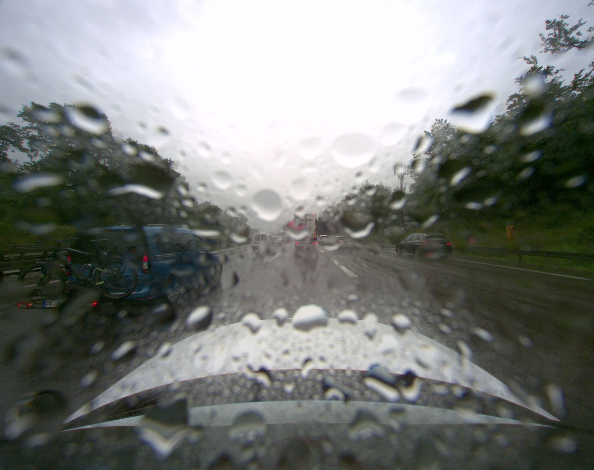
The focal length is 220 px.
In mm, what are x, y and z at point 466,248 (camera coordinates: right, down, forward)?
(11877, 1064, 15993)

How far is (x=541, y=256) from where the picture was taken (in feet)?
38.2

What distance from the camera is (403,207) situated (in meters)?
65.6

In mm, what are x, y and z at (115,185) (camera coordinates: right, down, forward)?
(-43907, -11173, 52473)

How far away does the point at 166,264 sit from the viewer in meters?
4.71

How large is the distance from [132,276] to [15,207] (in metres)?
57.8

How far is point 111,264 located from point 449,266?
469 inches

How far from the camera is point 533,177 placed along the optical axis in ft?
56.9

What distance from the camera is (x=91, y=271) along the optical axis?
148 inches

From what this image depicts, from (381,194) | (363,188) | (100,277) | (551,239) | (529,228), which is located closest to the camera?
(100,277)

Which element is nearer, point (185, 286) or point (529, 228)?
point (185, 286)

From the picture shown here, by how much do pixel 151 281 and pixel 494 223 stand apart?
2755 cm

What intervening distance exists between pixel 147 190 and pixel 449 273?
230 feet

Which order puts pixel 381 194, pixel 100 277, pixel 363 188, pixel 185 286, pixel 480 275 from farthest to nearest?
1. pixel 363 188
2. pixel 381 194
3. pixel 480 275
4. pixel 185 286
5. pixel 100 277

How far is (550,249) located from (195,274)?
1844cm

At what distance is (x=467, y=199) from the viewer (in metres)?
24.0

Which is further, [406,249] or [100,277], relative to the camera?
[406,249]

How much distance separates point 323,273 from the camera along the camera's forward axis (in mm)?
24732

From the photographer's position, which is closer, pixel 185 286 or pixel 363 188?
pixel 185 286

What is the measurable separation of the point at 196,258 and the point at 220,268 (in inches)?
70.9

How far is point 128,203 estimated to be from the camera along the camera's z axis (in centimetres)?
5501

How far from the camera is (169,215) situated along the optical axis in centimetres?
6900

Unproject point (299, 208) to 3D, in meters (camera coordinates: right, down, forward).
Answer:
(-0.17, -2.75, 25.05)
